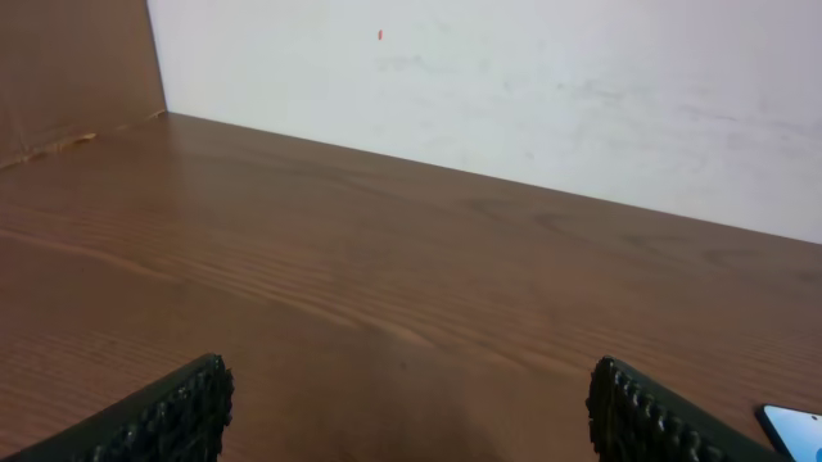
The phone located at (791,425) — how far ahead of the fingertips along the approach axis? Report lengths in centimetres. 13.1
How much should the hand move in the plane at right angles to the fingers to point right at the phone located at (791,425)? Report lengths in centimetres. Use signs: + is right and down. [26.5, 17.8]
